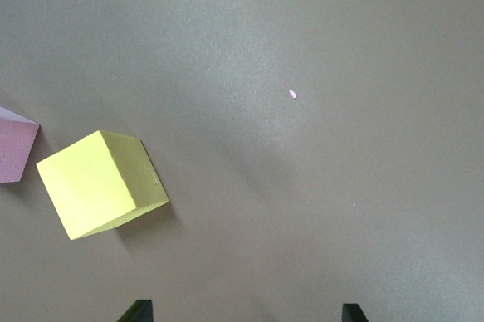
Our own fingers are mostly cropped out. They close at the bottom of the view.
Operator: Work out how far left or right the yellow block at pixel (x=102, y=183) is from the claw. Report lengths in centimetres.
Robot: 11.1 centimetres to the left, approximately.
Operator: Work out how far left or right the bright pink block at pixel (x=17, y=129) is from the claw. Report lengths in centimetres.
Robot: 20.9 centimetres to the left, approximately.
Operator: After going 4 centimetres forward, am I still short of the yellow block at pixel (x=102, y=183)?
Robot: yes
Operator: What's the approach distance from the fingertips to the bright pink block at pixel (x=17, y=129)? Report lengths in centimetres.
Robot: It's 12.4 centimetres.
Operator: by how far is the bright pink block at pixel (x=17, y=129) above or below the gripper axis in the wrist cam image
Report lengths in centimetres.
Robot: Shift 11.1 centimetres up to line up.
Operator: how far up or down should you move the gripper, in its own frame, to line up on the yellow block at pixel (x=102, y=183)? Report lengths in centimetres.
Robot: Estimate: 6.6 centimetres up.
